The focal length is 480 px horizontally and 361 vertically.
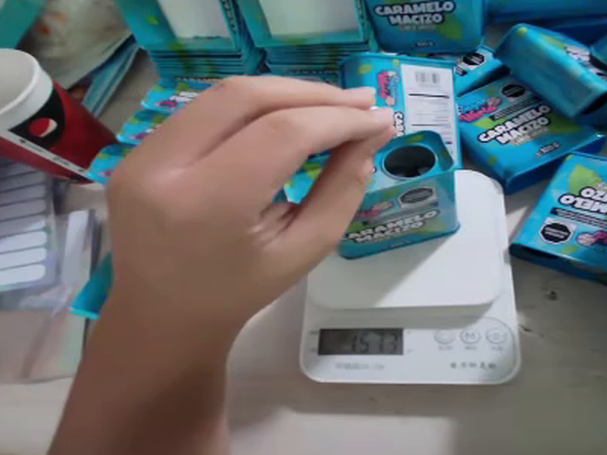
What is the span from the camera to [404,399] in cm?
28.5

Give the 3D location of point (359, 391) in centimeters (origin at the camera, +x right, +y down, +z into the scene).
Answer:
(3.6, 13.6, 29.5)

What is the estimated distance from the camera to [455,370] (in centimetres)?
26.5

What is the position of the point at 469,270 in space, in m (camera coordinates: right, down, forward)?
(0.102, 0.035, 0.281)

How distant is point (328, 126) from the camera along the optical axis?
141mm

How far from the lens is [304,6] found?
1.275ft

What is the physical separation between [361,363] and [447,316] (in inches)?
2.49

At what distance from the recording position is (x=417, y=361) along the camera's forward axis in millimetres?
275

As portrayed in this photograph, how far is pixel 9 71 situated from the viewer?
353 mm

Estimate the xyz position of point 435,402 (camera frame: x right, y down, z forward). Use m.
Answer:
(0.080, 0.140, 0.278)

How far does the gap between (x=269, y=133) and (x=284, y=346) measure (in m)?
0.232

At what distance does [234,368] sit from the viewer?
32.7 centimetres

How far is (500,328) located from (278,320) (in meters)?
0.146

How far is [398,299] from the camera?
28.5 cm

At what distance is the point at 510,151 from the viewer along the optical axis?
0.311 m

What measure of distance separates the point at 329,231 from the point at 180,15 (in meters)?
0.372
